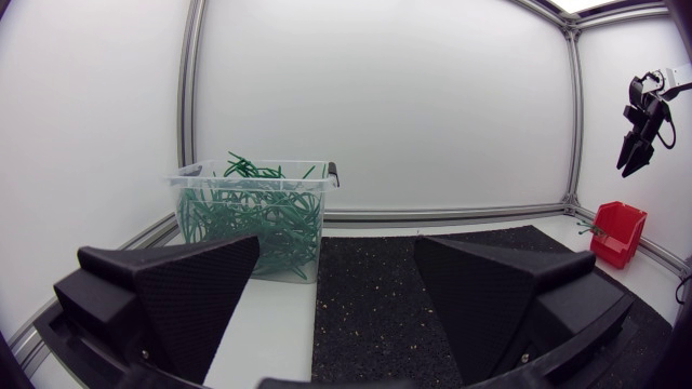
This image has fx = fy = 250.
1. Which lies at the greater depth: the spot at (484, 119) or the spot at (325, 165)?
The spot at (484, 119), I'd say.
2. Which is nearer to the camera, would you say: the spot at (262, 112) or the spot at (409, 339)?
It looks like the spot at (409, 339) is nearer.
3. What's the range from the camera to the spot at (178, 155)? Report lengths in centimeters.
It's roughly 55.3 cm from the lens.
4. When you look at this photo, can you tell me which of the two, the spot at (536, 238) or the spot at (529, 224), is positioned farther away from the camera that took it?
The spot at (529, 224) lies farther out.
